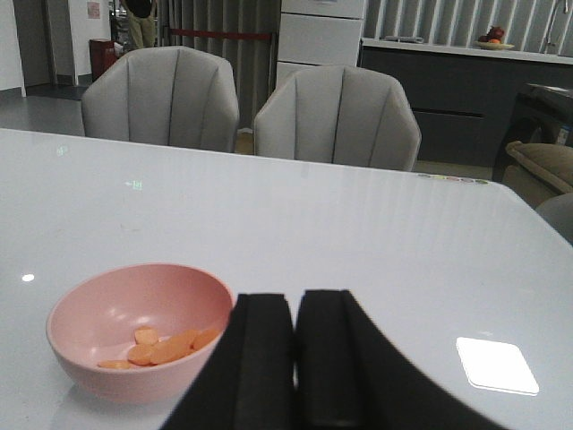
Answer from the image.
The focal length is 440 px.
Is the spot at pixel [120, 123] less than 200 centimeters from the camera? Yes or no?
Yes.
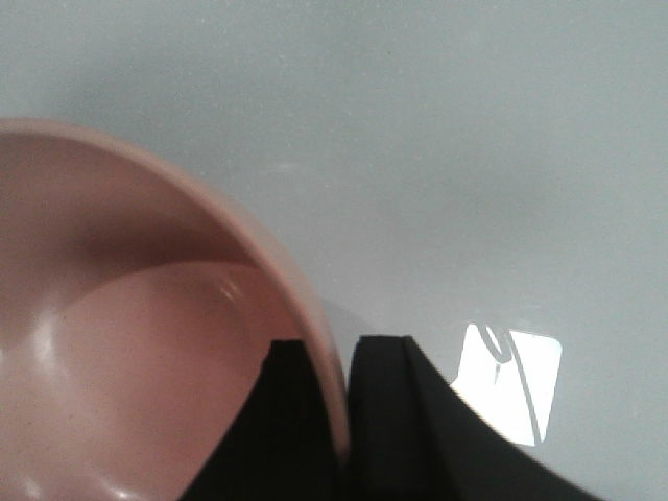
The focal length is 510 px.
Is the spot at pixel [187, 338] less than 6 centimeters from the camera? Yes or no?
No.
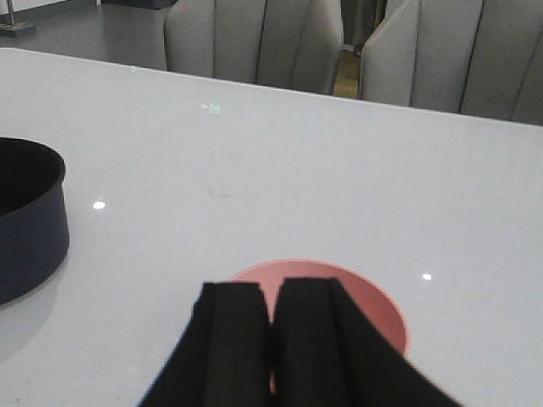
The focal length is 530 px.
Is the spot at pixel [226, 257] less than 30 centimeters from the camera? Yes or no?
No.
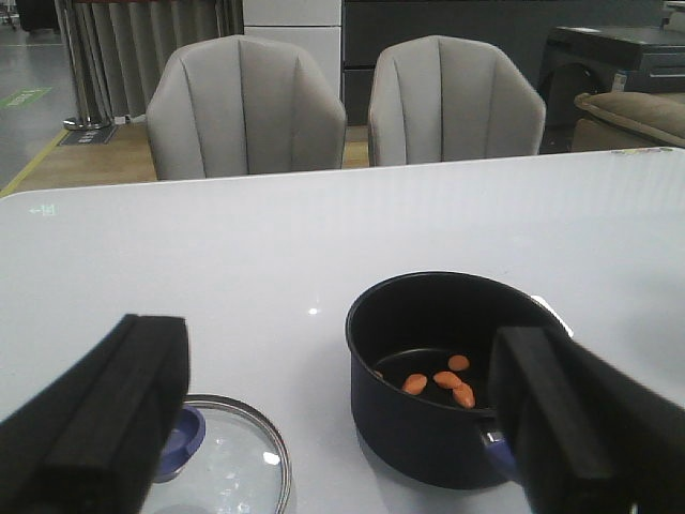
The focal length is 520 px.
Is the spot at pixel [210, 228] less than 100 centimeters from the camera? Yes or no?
Yes.
